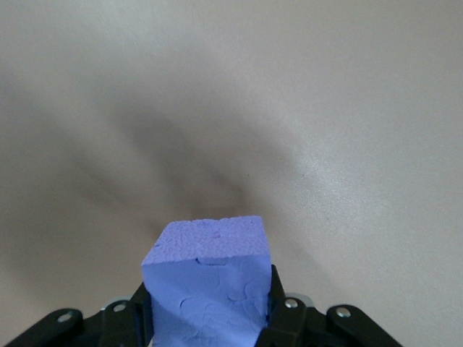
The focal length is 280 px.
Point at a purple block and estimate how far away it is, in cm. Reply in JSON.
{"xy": [206, 269], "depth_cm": 12.1}
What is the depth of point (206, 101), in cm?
23.1
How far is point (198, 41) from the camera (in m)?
0.228
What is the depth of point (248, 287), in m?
0.122
